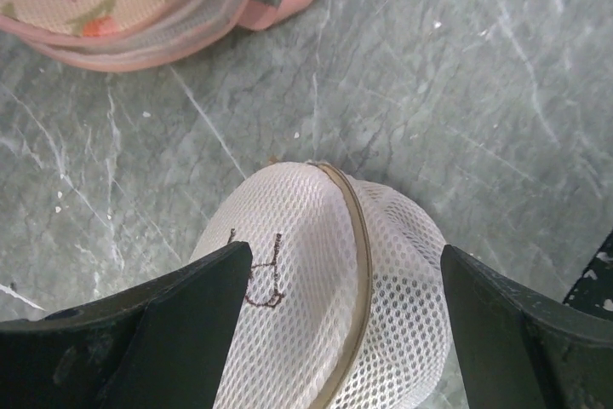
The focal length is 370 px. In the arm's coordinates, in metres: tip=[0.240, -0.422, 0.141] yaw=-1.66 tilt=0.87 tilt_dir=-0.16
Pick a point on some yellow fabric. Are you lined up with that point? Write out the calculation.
Yellow fabric: at (81, 17)
Going straight down, the gripper lands at: (343, 244)
Offset right in the picture ≈ -0.159 m
Offset up in the picture ≈ 0.129 m
Picture right, in the arm's axes = (cos(yaw), sin(yaw)) = (cos(-1.66), sin(-1.66)) = (-0.089, -0.996)
Picture up, in the arm's axes = (-sin(yaw), cos(yaw)) = (0.996, -0.089)
Move = offset right × picture right + offset up × picture up = -0.159 × (-0.089, -0.996) + 0.129 × (0.996, -0.089) = (0.143, 0.147) m
Target = tip + move = (0.240, -0.422) + (0.143, 0.147) = (0.383, -0.275) m
Distance to move = √(0.143² + 0.147²) = 0.205 m
Lined up (within 0.02 m)? 0.205 ≥ 0.02, so no
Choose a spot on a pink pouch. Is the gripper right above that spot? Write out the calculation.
Pink pouch: at (113, 36)
Going straight down, the gripper lands at: (343, 244)
Offset right in the picture ≈ -0.139 m
Offset up in the picture ≈ 0.118 m
Picture right, in the arm's axes = (cos(yaw), sin(yaw)) = (cos(-1.66), sin(-1.66)) = (-0.089, -0.996)
Picture up, in the arm's axes = (-sin(yaw), cos(yaw)) = (0.996, -0.089)
Move = offset right × picture right + offset up × picture up = -0.139 × (-0.089, -0.996) + 0.118 × (0.996, -0.089) = (0.130, 0.128) m
Target = tip + move = (0.240, -0.422) + (0.130, 0.128) = (0.370, -0.294) m
Distance to move = √(0.130² + 0.128²) = 0.182 m
Lined up (within 0.02 m)? 0.182 ≥ 0.02, so no
